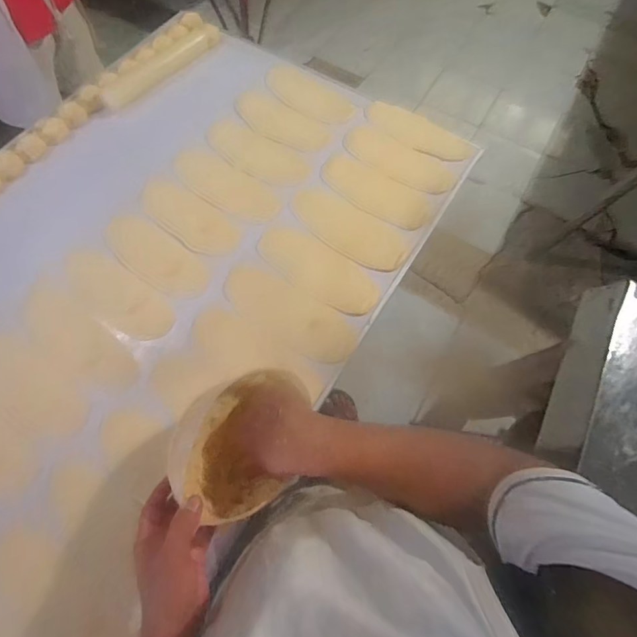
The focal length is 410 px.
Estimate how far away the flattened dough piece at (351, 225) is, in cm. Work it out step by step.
Opposite edges: (294, 199), (405, 261)
Physical size ~ 22.9 cm
Apparent size = sqrt((405 - 294)**2 + (261 - 199)**2) = 127 px
Distance = focal length * physical size / apparent size = 410 * 22.9 / 127 = 73.9 cm
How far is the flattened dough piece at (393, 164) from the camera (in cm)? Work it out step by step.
Opposite edges: (346, 135), (452, 188)
Physical size ~ 23.2 cm
Apparent size = sqrt((452 - 346)**2 + (188 - 135)**2) = 119 px
Distance = focal length * physical size / apparent size = 410 * 23.2 / 119 = 79.9 cm
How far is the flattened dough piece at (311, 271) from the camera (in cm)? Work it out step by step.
Opposite edges: (263, 235), (376, 305)
Physical size ~ 23.4 cm
Apparent size = sqrt((376 - 263)**2 + (305 - 235)**2) = 133 px
Distance = focal length * physical size / apparent size = 410 * 23.4 / 133 = 72.1 cm
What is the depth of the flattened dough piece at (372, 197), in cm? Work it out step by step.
Opposite edges: (323, 166), (429, 221)
Physical size ~ 22.7 cm
Apparent size = sqrt((429 - 323)**2 + (221 - 166)**2) = 119 px
Distance = focal length * physical size / apparent size = 410 * 22.7 / 119 = 78.2 cm
